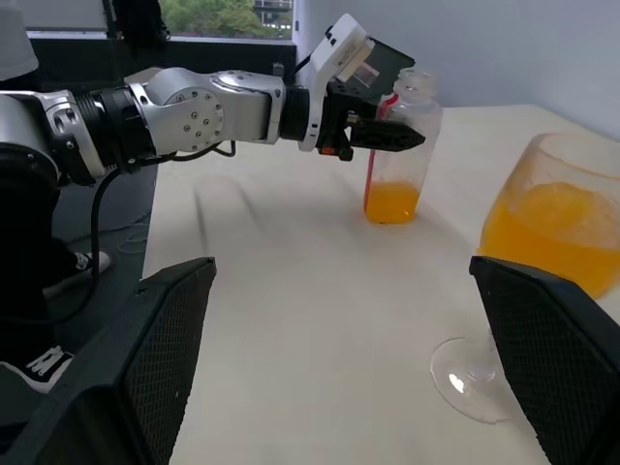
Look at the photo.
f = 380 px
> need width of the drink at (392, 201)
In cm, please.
5.5 centimeters
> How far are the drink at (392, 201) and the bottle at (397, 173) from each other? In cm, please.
3.2 centimeters
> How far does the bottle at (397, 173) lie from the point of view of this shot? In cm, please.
39.0 centimeters
